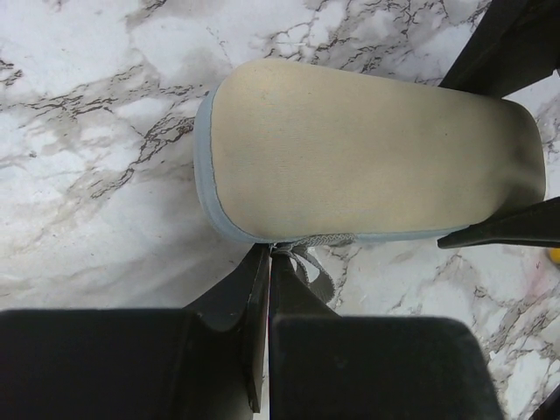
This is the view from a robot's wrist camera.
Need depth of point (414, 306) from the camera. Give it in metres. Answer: Approximately 0.224 m.
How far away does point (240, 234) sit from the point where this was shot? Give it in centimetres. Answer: About 12.2 cm from the camera.
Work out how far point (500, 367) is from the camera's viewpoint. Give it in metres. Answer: Around 0.259 m.
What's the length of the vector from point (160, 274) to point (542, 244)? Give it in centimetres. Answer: Looks like 17.8 cm.
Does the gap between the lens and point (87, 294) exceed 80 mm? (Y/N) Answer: Y.
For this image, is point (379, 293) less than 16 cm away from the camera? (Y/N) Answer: N.
